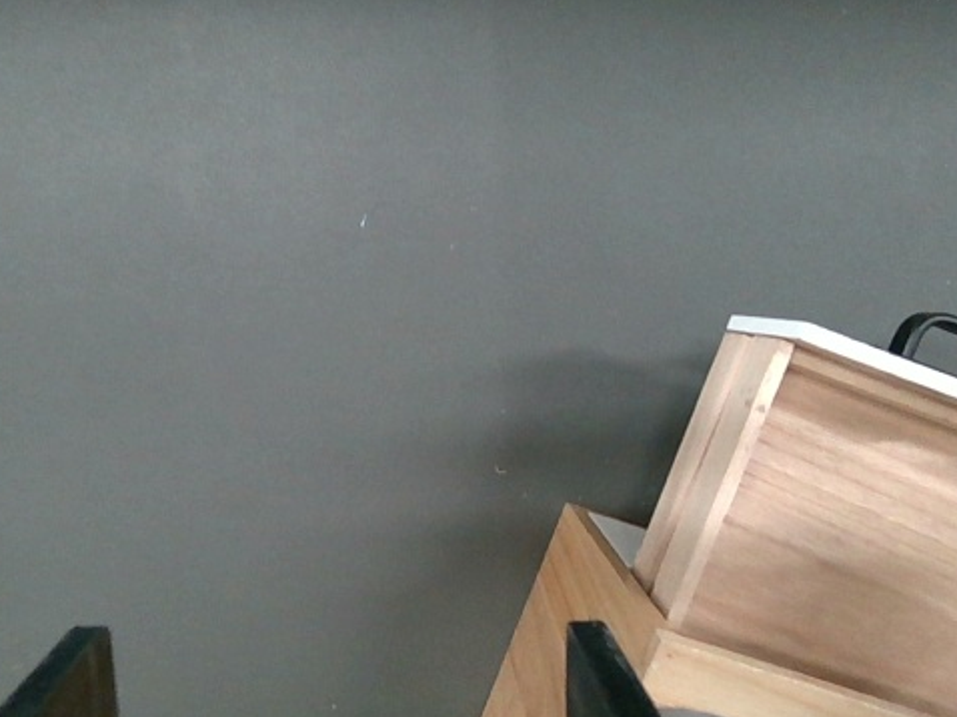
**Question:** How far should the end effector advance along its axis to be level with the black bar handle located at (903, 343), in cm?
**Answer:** About 25.0 centimetres, forward only.

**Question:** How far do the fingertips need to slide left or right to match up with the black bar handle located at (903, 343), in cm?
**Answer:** 28.1 centimetres right or so.

